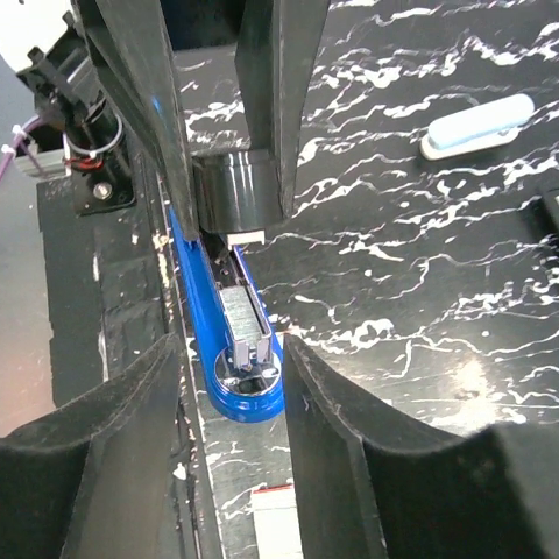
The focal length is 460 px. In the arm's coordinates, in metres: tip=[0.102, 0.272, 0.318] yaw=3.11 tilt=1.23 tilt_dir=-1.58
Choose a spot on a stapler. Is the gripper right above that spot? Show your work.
Stapler: at (252, 402)
Where the gripper would land: (235, 364)
Offset right in the picture ≈ 0.006 m
Offset up in the picture ≈ -0.013 m
Picture right, in the arm's axes = (cos(yaw), sin(yaw)) = (cos(3.11), sin(3.11)) = (-1.000, 0.032)
Picture up, in the arm's axes = (-sin(yaw), cos(yaw)) = (-0.032, -1.000)
Move = offset right × picture right + offset up × picture up = 0.006 × (-1.000, 0.032) + (-0.013) × (-0.032, -1.000) = (-0.006, 0.013) m
Goal = tip + move = (0.102, 0.272) + (-0.006, 0.013) = (0.096, 0.285) m
Length of the move = √((-0.006)² + 0.013²) = 0.014 m
Lined up (within 0.02 m)? 0.014 < 0.02, so yes
